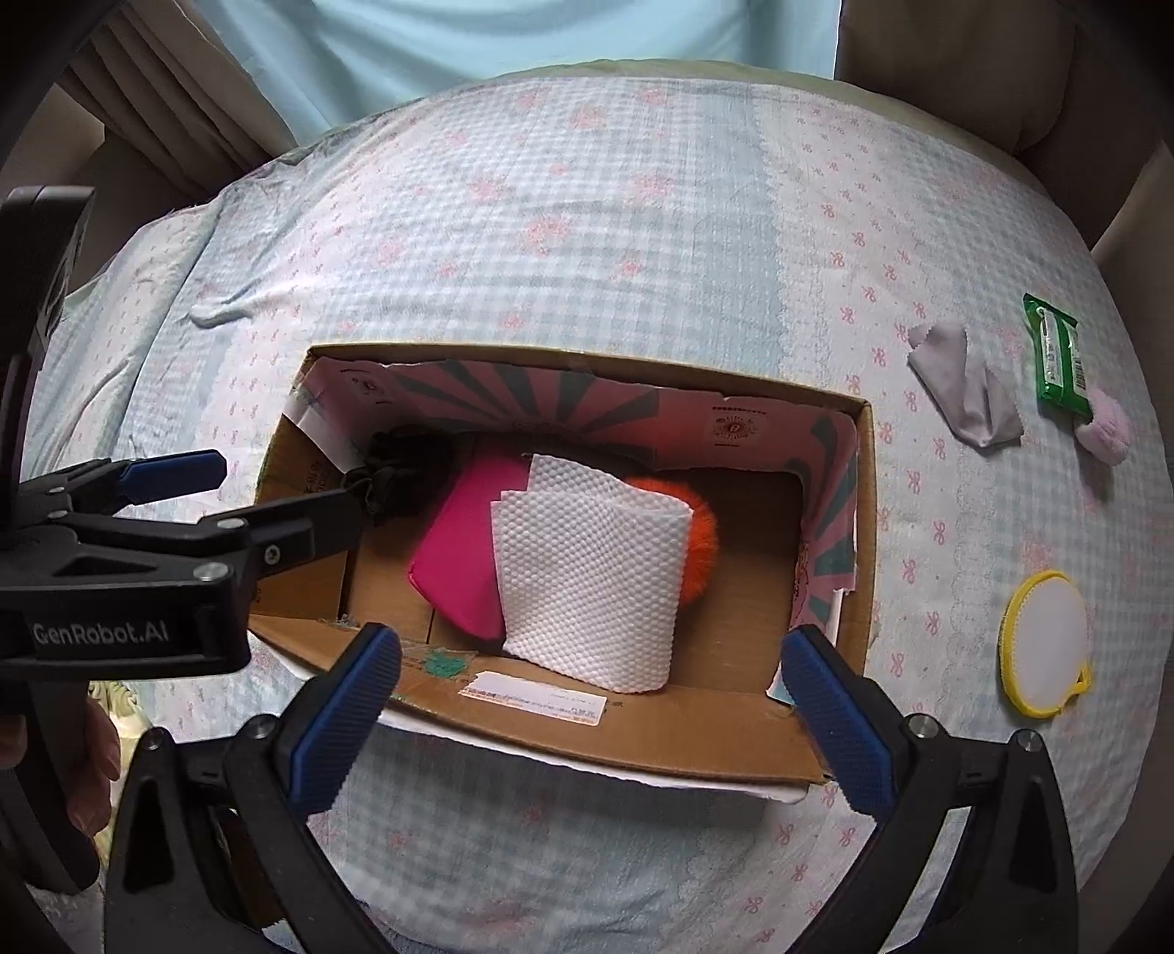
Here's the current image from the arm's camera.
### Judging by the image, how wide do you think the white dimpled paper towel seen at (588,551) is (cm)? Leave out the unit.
8.8

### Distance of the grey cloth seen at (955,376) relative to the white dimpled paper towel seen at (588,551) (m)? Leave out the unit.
0.269

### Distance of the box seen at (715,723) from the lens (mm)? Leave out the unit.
172

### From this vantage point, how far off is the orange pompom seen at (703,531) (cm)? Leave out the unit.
20.5

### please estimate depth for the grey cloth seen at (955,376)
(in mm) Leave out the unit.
217

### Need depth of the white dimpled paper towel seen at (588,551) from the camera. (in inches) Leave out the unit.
7.9

